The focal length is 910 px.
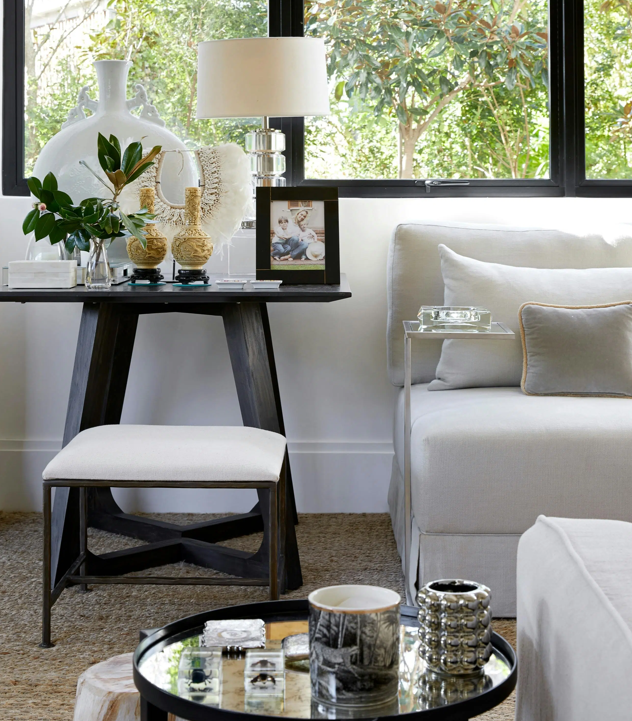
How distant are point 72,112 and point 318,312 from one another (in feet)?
3.37

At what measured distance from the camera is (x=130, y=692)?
1.26m

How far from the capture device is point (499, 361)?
2.52 m

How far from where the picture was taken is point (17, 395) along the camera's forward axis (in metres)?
3.09

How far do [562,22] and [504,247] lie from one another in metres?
0.94

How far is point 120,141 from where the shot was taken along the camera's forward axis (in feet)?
9.25

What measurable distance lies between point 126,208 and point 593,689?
208cm

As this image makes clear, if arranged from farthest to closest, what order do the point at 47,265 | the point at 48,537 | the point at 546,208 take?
the point at 546,208 > the point at 47,265 > the point at 48,537

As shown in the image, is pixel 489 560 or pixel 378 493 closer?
pixel 489 560

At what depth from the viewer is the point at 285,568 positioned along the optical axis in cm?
232

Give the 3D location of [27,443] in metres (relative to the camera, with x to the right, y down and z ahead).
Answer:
(-0.98, 0.28, 3.09)

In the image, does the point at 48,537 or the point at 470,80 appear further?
the point at 470,80

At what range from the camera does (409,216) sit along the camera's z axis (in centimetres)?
305

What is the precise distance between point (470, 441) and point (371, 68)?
1.59m

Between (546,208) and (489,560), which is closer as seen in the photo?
(489,560)

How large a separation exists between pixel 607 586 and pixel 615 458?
3.92 feet

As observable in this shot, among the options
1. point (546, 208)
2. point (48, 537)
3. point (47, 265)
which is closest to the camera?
point (48, 537)

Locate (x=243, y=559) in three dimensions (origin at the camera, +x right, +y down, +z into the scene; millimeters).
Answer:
(-186, 512, 2327)

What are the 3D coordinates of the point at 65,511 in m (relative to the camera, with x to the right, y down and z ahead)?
(-0.63, 0.38, 2.26)

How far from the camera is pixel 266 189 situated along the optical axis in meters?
2.62

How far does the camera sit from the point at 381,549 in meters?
2.67

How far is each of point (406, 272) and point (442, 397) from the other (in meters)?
0.48

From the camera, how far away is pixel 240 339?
236 cm
